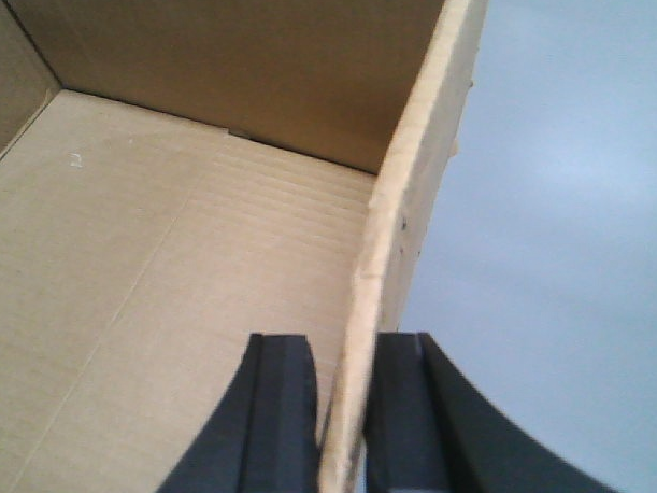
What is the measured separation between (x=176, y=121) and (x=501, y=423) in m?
0.34

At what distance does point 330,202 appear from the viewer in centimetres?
33.7

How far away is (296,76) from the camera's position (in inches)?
11.46

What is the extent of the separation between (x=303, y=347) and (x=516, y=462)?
0.04 meters

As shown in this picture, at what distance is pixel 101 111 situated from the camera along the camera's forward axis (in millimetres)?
385

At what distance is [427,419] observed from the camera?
0.09m

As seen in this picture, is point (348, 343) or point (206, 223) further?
point (206, 223)

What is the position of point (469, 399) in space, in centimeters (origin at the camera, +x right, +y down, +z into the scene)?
(2.2, 2.4, 8.6)

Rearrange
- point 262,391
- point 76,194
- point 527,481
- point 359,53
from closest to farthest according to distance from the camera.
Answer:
point 527,481
point 262,391
point 359,53
point 76,194

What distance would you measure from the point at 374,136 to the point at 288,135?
0.06 m

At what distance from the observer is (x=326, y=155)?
34.3 cm

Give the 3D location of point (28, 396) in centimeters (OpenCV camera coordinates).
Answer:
(-16.0, 8.0, 29.2)

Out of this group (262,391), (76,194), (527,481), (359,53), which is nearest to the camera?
(527,481)

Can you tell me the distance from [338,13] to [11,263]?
0.811ft

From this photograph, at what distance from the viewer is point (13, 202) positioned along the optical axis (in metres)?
0.35

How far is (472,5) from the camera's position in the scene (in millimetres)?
139

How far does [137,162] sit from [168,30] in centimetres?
9.9

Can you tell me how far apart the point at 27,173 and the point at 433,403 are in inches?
14.08

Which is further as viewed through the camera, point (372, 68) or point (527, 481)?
point (372, 68)

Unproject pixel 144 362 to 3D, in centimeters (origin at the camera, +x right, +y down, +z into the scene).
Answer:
(-10.0, 6.3, 29.4)

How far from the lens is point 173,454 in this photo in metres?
0.27

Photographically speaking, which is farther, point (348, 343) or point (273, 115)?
point (273, 115)

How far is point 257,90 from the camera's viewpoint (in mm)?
314
